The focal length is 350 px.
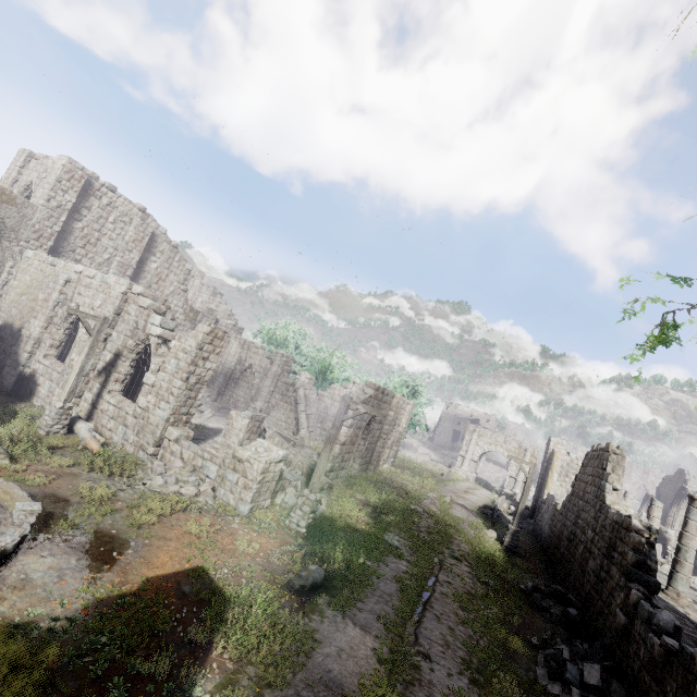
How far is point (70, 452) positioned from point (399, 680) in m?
12.0

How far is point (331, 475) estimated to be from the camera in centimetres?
1811

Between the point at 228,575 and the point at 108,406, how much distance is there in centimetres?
1041

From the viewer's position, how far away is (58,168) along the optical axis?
20531 mm

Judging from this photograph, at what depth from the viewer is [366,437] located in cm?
2211

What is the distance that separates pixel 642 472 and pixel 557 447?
4345 centimetres

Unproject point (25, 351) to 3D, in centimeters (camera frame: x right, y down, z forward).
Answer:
(-1598, 13, 1725)

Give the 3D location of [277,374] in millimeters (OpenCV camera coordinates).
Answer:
(-5891, 2114, 28781)

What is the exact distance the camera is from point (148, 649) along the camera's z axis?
5.70 m

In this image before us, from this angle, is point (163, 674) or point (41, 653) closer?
point (41, 653)

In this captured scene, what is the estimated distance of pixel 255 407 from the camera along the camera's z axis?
92.1 ft

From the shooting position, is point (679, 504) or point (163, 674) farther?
point (679, 504)

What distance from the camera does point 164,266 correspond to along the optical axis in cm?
2827

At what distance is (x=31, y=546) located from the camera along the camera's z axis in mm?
6914

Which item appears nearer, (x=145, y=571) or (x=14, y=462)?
(x=145, y=571)

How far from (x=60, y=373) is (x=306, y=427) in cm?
1538

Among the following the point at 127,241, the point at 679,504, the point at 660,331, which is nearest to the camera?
the point at 660,331

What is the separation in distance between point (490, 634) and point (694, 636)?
5.87 meters

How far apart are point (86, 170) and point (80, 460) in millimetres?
19414

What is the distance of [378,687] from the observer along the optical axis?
6324 mm

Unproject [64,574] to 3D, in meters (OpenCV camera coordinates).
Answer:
(-5.32, 4.24, 6.54)

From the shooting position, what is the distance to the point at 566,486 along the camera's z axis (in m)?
28.3

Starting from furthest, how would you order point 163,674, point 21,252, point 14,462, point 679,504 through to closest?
point 679,504 → point 21,252 → point 14,462 → point 163,674
